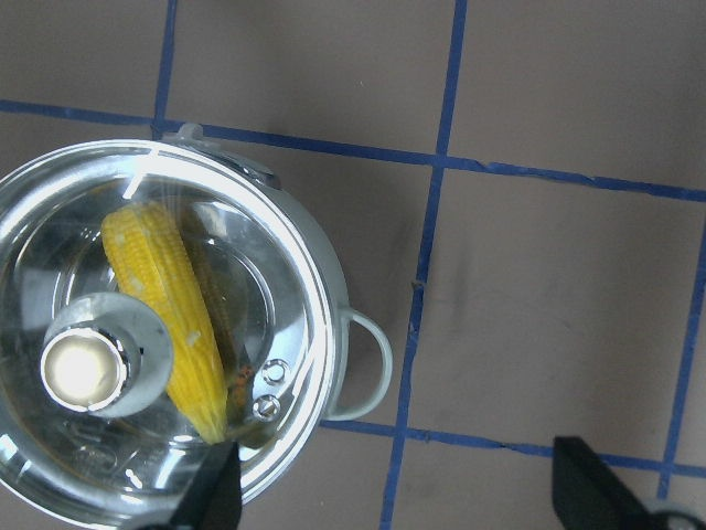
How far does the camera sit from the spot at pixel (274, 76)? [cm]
43.3

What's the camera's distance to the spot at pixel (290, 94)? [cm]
43.4

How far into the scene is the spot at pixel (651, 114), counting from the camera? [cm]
42.8

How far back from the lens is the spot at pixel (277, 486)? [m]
0.453

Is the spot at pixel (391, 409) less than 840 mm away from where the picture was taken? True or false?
True.

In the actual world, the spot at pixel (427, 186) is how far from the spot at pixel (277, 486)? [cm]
29.3

